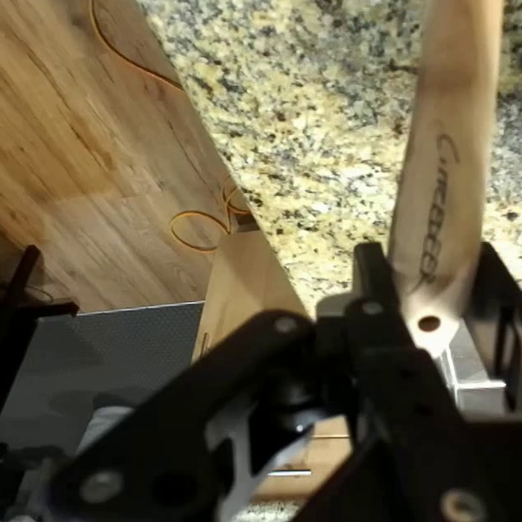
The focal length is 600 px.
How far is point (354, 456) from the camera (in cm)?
9.1
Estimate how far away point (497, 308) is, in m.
0.14
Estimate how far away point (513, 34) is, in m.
0.32
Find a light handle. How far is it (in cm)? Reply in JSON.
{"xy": [452, 112], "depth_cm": 14.5}
